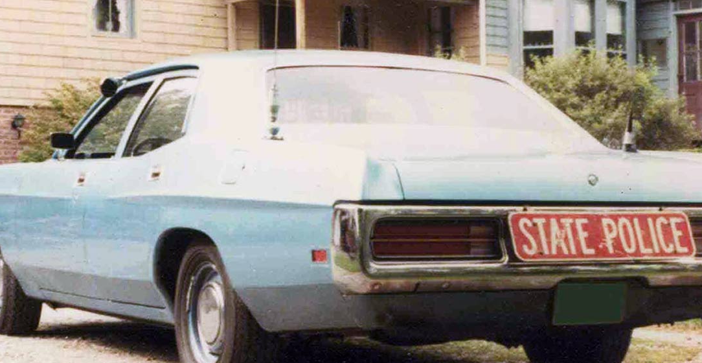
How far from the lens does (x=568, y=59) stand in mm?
22297

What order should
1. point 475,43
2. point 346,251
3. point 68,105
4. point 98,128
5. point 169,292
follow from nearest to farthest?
point 346,251, point 169,292, point 98,128, point 68,105, point 475,43

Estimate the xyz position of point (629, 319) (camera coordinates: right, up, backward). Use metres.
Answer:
(1.06, -0.53, -5.43)

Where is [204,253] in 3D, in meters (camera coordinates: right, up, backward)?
(-0.62, -0.30, -6.02)

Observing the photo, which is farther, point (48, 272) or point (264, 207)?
point (48, 272)

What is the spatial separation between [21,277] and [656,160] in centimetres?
405

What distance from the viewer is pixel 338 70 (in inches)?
254

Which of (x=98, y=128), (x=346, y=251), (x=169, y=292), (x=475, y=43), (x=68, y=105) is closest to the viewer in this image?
(x=346, y=251)

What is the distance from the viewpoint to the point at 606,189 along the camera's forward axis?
5332 mm

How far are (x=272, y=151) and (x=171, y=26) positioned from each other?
16499mm

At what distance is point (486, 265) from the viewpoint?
199 inches

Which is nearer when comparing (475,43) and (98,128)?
(98,128)

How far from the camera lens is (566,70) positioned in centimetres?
2189

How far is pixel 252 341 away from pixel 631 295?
152cm

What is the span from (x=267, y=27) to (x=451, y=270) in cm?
1829

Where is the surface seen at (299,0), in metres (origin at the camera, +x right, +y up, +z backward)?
(-0.77, 2.71, -21.27)

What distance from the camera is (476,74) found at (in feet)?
22.4

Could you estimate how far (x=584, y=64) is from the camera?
71.6 feet

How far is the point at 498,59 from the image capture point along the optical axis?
2460 cm

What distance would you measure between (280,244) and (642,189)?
140 cm

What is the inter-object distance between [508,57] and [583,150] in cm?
1857

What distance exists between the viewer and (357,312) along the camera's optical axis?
16.6ft
